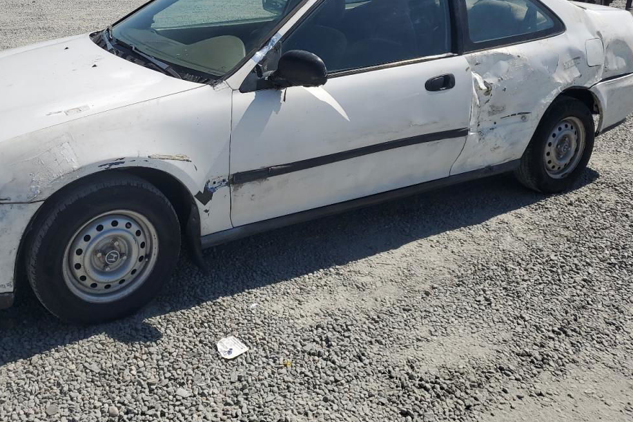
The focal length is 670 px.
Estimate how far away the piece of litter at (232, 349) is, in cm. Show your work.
Edges: (218, 354), (242, 342)
True span ≈ 11.9 cm
Span in pixels = √((242 - 218)² + (354 - 342)²) = 27 px
Distance = focal length · true span / span in pixels = 670 · 11.9 / 27 = 295.3 cm
